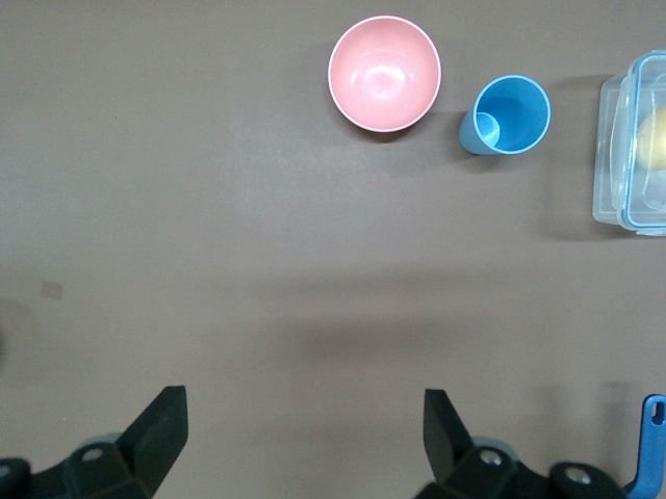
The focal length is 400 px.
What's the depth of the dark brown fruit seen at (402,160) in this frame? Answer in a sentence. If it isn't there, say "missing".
missing
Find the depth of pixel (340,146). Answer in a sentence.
It's about 54.3 cm away.
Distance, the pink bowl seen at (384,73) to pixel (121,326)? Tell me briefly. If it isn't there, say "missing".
Somewhere around 50.6 cm.
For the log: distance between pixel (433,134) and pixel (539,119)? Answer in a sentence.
The distance is about 13.4 cm.
